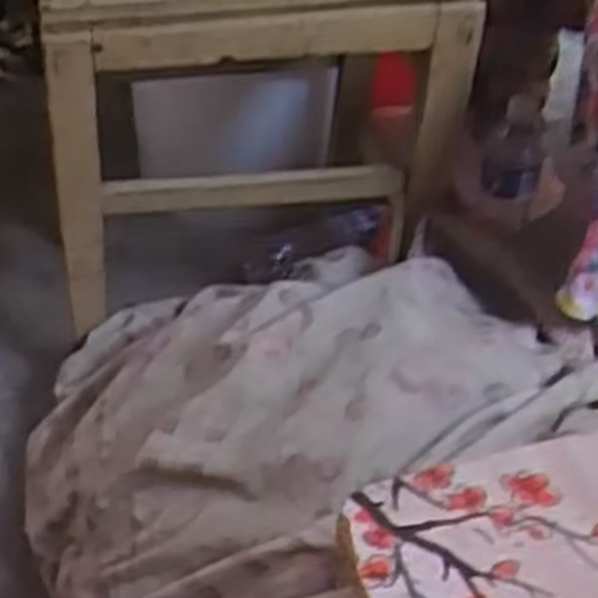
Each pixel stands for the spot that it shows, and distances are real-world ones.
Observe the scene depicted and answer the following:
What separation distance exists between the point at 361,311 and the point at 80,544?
0.991 feet

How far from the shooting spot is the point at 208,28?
0.871m

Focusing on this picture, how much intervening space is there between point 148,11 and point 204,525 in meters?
0.404

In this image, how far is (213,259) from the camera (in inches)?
51.26

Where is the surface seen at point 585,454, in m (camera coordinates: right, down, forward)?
(0.119, 0.065, 0.478)

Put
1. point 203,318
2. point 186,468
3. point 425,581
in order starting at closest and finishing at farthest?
point 425,581 < point 186,468 < point 203,318

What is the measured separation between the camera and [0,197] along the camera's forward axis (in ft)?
4.641

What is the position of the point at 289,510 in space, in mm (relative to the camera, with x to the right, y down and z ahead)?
(-8, 150, 776)

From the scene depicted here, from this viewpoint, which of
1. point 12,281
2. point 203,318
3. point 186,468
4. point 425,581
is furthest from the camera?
point 12,281

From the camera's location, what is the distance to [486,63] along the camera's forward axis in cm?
135.1

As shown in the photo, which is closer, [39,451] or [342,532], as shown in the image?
[342,532]

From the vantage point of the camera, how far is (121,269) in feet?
4.197

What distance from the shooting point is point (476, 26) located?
0.925 metres

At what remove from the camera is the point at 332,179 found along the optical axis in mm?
1011

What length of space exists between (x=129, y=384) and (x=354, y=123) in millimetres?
515

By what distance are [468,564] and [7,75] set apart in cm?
139.5

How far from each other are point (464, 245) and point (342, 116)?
13.40 inches

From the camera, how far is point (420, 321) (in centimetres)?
87.9

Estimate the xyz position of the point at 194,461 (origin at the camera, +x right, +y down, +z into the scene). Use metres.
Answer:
(-0.080, 0.123, 0.819)

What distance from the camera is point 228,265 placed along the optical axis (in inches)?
50.53

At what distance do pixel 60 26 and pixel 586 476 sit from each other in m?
0.574

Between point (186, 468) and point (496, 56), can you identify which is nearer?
point (186, 468)
